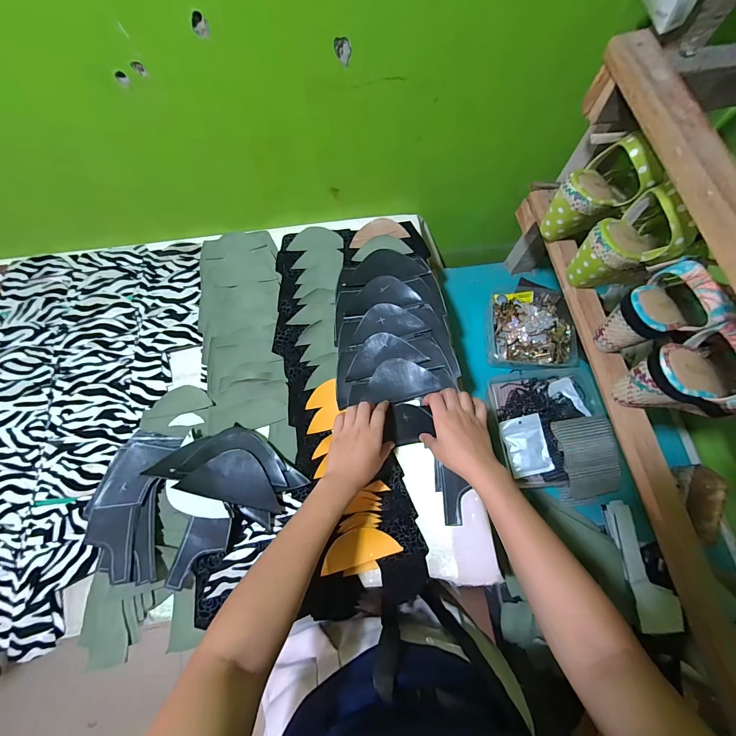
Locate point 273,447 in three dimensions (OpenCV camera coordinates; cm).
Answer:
(-14.1, 11.8, 51.2)

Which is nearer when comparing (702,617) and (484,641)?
(702,617)

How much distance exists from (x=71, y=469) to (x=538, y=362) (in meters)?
0.789

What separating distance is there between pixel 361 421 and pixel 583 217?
0.394m

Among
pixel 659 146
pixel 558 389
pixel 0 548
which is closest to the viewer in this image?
pixel 659 146

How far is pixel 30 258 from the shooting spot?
0.618 metres

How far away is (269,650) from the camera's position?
0.955 feet

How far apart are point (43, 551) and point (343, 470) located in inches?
16.92

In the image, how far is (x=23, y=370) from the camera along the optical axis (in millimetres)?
553

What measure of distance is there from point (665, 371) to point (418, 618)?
0.490 metres

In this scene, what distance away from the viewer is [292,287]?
60.0 cm

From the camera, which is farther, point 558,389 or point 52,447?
point 558,389

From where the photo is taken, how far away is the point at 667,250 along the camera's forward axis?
38.5 centimetres

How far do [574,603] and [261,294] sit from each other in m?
0.576

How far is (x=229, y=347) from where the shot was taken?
1.817 feet

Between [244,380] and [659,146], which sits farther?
[244,380]

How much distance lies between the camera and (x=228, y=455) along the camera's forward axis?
18.86 inches

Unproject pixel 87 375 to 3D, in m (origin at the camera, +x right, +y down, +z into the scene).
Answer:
(-0.451, 0.013, 0.551)

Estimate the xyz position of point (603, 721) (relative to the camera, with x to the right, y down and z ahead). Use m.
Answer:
(0.182, 0.273, 0.265)

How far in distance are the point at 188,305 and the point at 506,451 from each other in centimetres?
60.2

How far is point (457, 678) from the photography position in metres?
0.359

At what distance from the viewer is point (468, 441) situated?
42.4 cm

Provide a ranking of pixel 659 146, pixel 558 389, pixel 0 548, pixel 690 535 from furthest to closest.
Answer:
1. pixel 558 389
2. pixel 0 548
3. pixel 690 535
4. pixel 659 146
